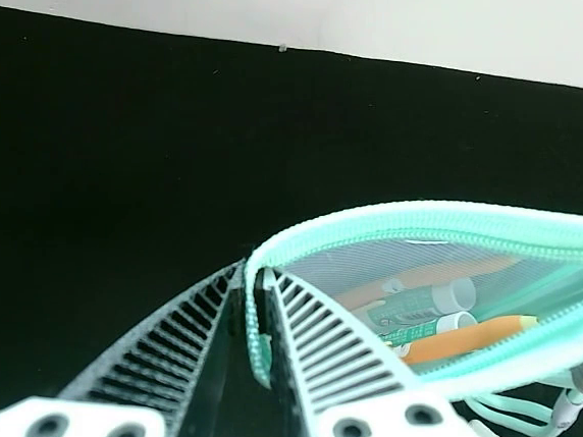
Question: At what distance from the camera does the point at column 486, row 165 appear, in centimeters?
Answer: 33.5 centimeters.

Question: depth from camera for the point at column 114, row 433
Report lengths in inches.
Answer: 2.9 inches.

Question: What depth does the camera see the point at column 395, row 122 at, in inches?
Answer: 13.5 inches.

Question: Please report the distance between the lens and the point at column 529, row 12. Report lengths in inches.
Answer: 14.2 inches.

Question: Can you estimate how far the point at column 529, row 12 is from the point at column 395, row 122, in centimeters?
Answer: 14.4 centimeters.

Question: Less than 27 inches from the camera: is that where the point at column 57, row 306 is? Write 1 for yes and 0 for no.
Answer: 1

